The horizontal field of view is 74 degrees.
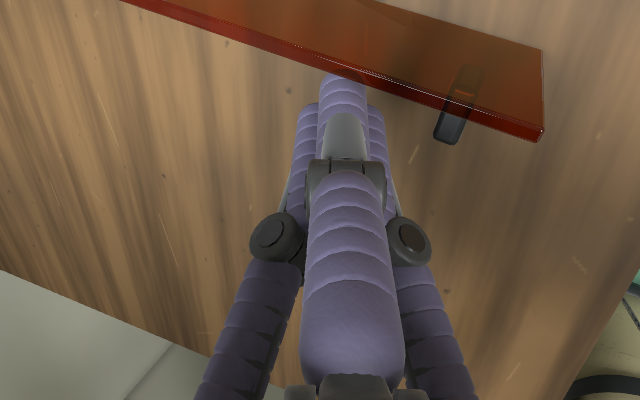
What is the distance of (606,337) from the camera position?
669mm

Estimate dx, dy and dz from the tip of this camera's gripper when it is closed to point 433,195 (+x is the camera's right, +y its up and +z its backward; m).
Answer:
(0.045, -0.019, -0.067)

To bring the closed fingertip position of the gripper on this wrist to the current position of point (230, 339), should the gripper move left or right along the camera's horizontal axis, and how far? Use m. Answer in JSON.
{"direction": "left", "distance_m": 0.026}

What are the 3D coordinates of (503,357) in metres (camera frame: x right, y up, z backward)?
(0.098, -0.084, -0.229)

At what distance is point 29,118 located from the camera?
0.289 m

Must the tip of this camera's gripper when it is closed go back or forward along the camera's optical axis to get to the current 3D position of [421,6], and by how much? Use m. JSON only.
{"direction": "forward", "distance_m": 0.029}

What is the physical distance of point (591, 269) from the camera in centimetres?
18.3

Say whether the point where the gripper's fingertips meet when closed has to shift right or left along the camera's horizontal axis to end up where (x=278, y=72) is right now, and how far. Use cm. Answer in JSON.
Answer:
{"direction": "left", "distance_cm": 2.5}

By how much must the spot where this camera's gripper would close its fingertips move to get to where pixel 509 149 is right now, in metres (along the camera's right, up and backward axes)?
(0.070, -0.001, -0.042)

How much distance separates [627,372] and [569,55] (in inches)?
25.70

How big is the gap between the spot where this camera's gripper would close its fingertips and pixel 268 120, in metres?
0.090

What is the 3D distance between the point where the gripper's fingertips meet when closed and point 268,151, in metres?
0.098

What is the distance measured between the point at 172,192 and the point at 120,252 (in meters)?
0.097

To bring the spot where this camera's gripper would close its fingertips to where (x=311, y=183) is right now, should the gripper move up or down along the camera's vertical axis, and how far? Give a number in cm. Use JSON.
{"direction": "down", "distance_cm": 1.8}

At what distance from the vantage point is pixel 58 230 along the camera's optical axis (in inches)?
13.80

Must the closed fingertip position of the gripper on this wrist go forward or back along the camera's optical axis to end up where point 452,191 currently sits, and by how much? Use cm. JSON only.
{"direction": "forward", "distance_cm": 6.2}

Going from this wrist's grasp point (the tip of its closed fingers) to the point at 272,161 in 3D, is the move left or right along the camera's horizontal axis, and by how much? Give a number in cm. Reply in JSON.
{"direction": "left", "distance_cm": 3.1}

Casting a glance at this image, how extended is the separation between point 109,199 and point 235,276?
0.345ft

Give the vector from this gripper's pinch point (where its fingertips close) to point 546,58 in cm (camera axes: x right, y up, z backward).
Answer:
(7.3, 2.8, -2.1)

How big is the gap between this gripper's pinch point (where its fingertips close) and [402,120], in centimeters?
6.3
